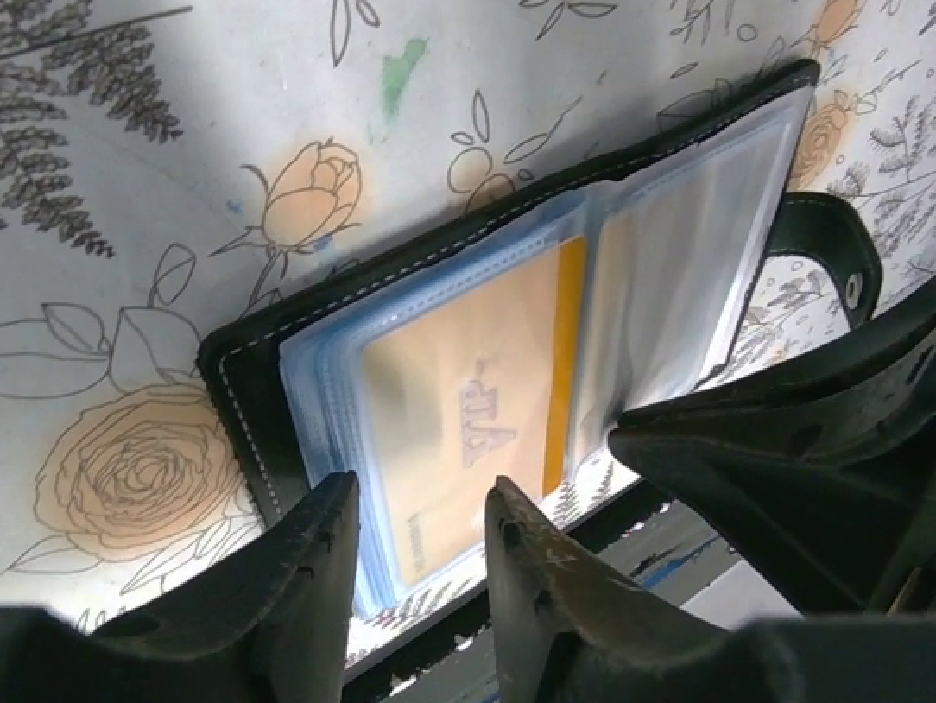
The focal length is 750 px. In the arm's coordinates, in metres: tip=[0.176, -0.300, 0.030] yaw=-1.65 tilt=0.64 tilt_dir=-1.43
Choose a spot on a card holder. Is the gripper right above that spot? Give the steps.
Card holder: pixel (453, 365)
Spot straight below the gripper: (385, 453)
Error right in the image ~ 0.017 m
Error up in the image ~ 0.015 m
Image right, in the arm's axes = (cos(yaw), sin(yaw)) = (cos(-1.65), sin(-1.65)) = (-0.079, -0.997)
Image up, in the arm's axes = (-sin(yaw), cos(yaw)) = (0.997, -0.079)
Move = error right * image right + error up * image up = 0.017 * (-0.079, -0.997) + 0.015 * (0.997, -0.079) = (0.014, -0.018) m
Goal = tip + move = (0.176, -0.300) + (0.014, -0.018) = (0.190, -0.318) m
Distance to move = sqrt(0.014**2 + (-0.018)**2) = 0.023 m
Lined up (within 0.02 m)? 0.023 >= 0.02, so no
